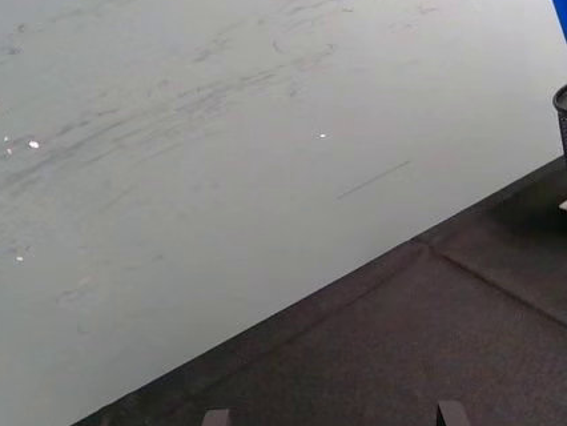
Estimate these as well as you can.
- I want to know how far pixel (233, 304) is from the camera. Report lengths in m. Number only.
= 0.74
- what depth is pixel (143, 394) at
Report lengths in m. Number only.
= 0.42
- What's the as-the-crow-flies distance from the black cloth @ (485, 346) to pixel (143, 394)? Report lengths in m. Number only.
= 0.26
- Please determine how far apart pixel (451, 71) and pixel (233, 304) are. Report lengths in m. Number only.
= 0.45
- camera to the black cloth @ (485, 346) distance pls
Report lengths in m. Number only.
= 0.32
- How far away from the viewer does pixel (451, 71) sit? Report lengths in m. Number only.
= 0.72
